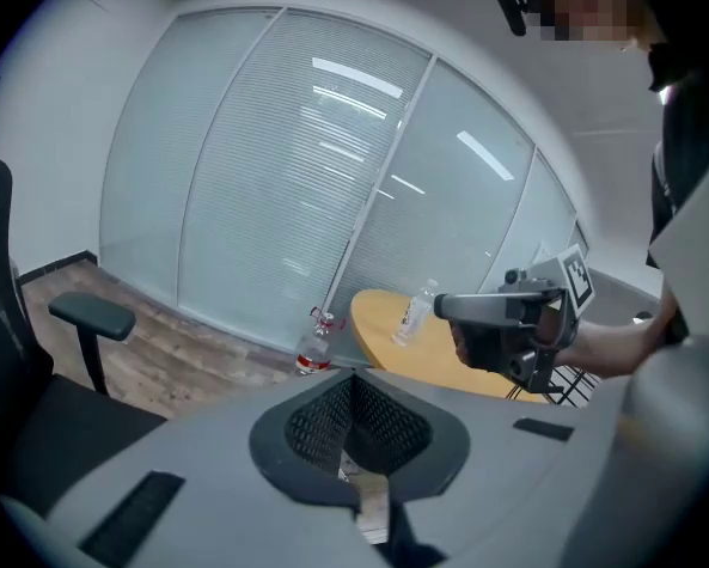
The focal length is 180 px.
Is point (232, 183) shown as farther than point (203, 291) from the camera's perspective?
No

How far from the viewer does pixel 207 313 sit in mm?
1113

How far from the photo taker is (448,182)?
0.963 m

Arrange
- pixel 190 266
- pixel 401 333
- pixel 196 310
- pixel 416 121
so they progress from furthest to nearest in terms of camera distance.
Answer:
pixel 196 310 → pixel 190 266 → pixel 416 121 → pixel 401 333

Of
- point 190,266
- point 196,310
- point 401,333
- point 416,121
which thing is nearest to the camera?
point 401,333

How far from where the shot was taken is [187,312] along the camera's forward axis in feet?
3.499

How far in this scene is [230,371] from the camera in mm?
917

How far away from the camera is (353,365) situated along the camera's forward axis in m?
1.405

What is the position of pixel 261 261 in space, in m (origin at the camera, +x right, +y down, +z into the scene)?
(-0.581, -0.140, 1.042)

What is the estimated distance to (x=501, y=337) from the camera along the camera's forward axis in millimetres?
144

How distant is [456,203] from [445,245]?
11.16 inches

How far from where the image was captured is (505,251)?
1.150 metres

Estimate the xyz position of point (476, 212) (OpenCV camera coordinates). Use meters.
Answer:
(0.831, -0.484, 1.042)

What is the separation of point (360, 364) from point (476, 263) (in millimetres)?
1191

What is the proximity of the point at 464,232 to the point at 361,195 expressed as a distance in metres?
0.731

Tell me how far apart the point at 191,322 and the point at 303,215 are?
1.136 metres

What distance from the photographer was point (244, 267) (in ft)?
3.411

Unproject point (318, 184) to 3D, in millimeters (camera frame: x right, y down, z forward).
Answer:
(-202, -561, 926)

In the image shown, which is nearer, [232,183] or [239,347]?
[232,183]

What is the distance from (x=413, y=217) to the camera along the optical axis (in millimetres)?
1029

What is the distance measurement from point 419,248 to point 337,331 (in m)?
0.732

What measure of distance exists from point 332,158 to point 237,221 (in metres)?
0.674

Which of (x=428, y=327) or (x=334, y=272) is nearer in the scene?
(x=428, y=327)
